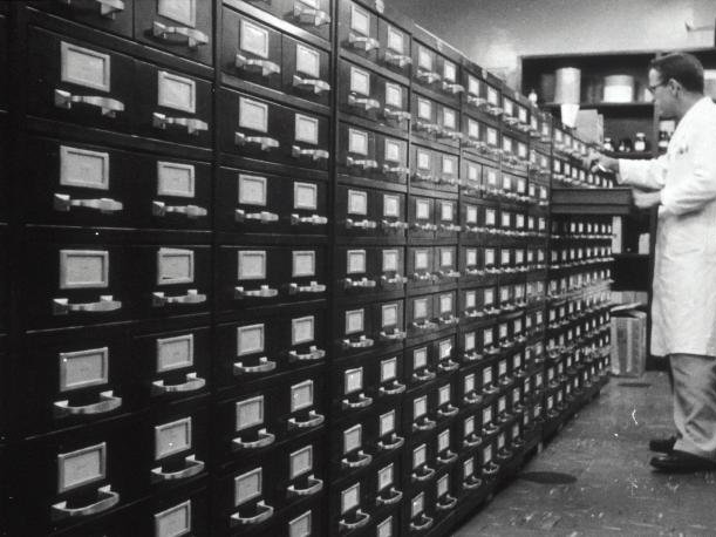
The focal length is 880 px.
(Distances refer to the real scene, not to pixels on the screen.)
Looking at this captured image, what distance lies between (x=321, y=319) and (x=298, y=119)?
0.49 m

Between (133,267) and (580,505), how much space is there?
2432 millimetres

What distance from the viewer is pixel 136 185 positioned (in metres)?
1.46

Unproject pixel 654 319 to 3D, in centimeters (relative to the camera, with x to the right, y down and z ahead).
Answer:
(134, 23, 401)

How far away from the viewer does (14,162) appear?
3.92 feet

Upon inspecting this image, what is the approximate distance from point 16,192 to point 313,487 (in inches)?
45.7

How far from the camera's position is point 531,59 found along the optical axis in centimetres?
735

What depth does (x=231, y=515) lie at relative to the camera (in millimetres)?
1779

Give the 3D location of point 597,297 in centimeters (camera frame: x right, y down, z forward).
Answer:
(150, 18, 558)

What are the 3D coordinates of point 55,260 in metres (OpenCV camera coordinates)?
(-0.44, -0.01, 1.28)

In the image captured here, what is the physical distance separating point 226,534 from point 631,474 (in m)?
2.52

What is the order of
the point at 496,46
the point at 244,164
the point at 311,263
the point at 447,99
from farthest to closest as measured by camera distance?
the point at 496,46 > the point at 447,99 > the point at 311,263 > the point at 244,164

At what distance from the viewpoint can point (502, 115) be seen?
11.7 ft

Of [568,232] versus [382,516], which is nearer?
[382,516]

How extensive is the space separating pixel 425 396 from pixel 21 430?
175cm

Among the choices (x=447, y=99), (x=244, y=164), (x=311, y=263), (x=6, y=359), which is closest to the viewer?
(x=6, y=359)

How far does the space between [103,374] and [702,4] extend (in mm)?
6707

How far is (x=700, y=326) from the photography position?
379cm

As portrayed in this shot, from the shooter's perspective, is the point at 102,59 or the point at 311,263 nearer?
the point at 102,59

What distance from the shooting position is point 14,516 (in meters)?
1.23

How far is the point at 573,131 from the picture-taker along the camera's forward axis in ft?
16.6

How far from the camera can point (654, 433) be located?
4.62 m

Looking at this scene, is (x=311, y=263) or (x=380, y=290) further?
(x=380, y=290)
